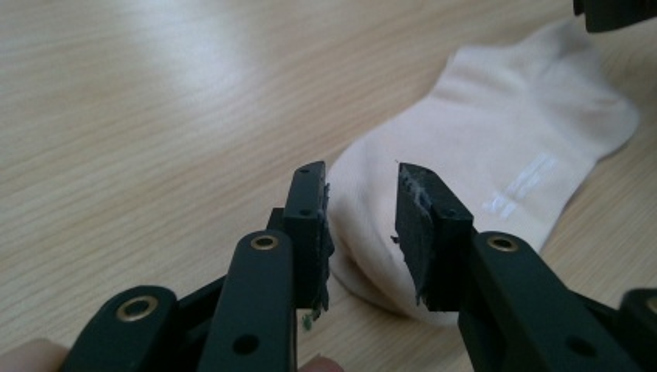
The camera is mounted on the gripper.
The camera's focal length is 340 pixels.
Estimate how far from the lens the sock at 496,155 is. 16.5 centimetres.
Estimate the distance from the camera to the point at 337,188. 12.7 centimetres.
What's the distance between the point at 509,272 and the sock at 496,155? 11.8 centimetres.
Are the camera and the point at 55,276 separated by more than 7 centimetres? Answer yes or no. Yes.
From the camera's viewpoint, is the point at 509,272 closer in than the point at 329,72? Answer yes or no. Yes.
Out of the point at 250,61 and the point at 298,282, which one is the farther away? The point at 250,61.
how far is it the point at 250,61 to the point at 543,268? 18.5 centimetres.
